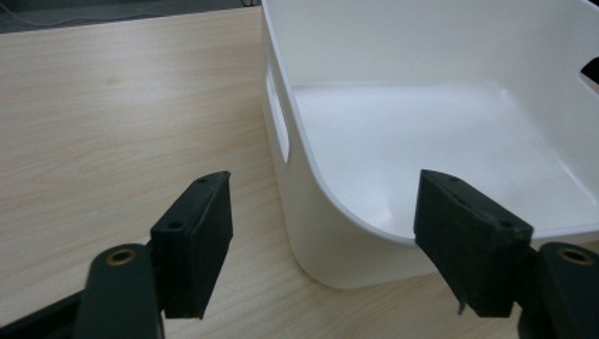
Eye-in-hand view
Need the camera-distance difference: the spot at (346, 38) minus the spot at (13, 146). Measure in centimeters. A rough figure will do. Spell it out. six centimetres
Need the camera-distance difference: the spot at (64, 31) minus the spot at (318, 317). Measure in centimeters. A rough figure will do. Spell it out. ten centimetres
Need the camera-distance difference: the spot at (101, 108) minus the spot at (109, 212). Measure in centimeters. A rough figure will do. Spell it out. five centimetres
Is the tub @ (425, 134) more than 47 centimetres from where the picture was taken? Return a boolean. false
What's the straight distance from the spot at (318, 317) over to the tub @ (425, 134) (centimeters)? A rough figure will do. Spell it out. eighteen centimetres
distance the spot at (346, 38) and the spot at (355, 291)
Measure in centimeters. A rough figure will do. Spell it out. twenty centimetres
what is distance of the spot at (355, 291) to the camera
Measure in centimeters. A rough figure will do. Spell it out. nineteen centimetres
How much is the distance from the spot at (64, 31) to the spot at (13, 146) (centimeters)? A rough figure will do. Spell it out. fourteen centimetres
